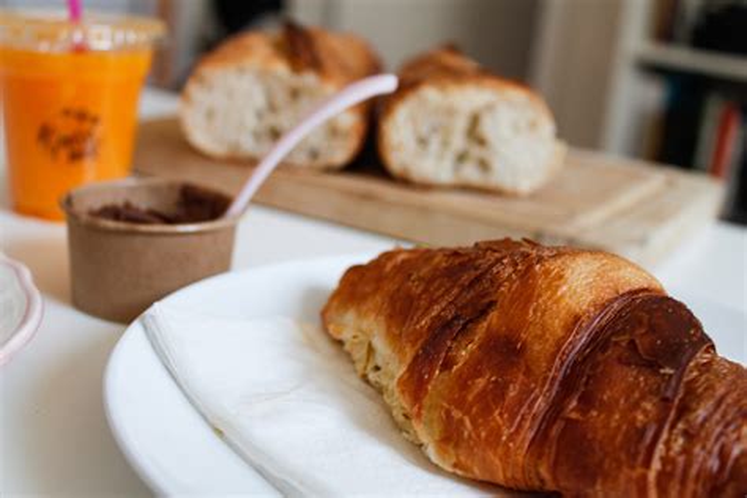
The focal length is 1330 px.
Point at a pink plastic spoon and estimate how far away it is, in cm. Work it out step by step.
Pixel: (306, 128)
Opposite edges: (224, 215), (393, 74)
Size in the image = √((393 − 224)² + (215 − 74)²) = 220 px
Physical size ≈ 9.2 cm
Distance from the camera = focal length × physical size / size in the image = 1330 × 9.2 / 220 = 55.6 cm
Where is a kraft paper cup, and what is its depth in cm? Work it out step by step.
Pixel: (139, 248)
Opposite edges: (70, 257), (234, 235)
Size in the image = √((234 − 70)² + (257 − 235)²) = 165 px
Physical size ≈ 6.9 cm
Distance from the camera = focal length × physical size / size in the image = 1330 × 6.9 / 165 = 55.6 cm
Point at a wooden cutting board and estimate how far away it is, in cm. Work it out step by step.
Pixel: (460, 213)
Opposite edges: (139, 170), (711, 218)
Size in the image = √((711 − 139)² + (218 − 170)²) = 574 px
Physical size ≈ 32.9 cm
Distance from the camera = focal length × physical size / size in the image = 1330 × 32.9 / 574 = 76.2 cm
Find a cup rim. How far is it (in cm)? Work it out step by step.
Pixel: (134, 226)
Opposite edges: (60, 204), (240, 219)
Size in the image = √((240 − 60)² + (219 − 204)²) = 181 px
Physical size ≈ 7.5 cm
Distance from the camera = focal length × physical size / size in the image = 1330 × 7.5 / 181 = 55.1 cm
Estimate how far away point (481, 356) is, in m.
0.457
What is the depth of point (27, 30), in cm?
64.8
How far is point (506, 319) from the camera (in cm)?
46.2
